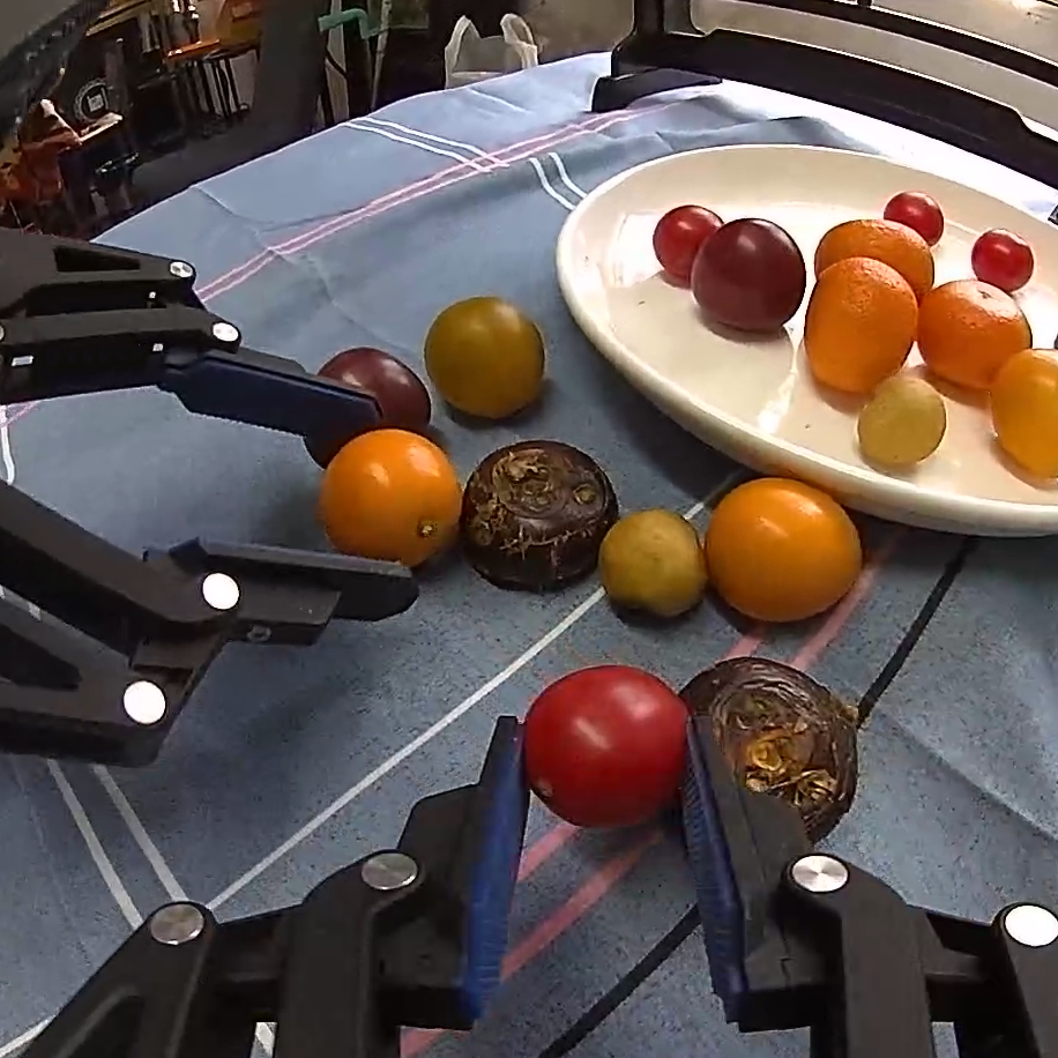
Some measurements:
If you kept only the pixel columns with index below width / 2, would the part of the white plate at (746, 395) still be visible? Format: JSON Answer: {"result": "no"}
If I tell you to grab whichever is farther left in the image, which do you take, the dark wrinkled fruit at (541, 509) or the large orange fruit at (777, 541)? Format: JSON Answer: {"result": "the dark wrinkled fruit"}
As a shutter curtain closes across the frame starting from the left, which is hidden last, the large orange fruit at (777, 541) or the red tomato at (604, 734)? Format: JSON Answer: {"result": "the large orange fruit"}
With two side-by-side cameras at this spot, which would have the bigger pixel offset between views: the dark wrinkled fruit at (541, 509) or the red tomato at (604, 734)? Format: JSON Answer: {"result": "the red tomato"}
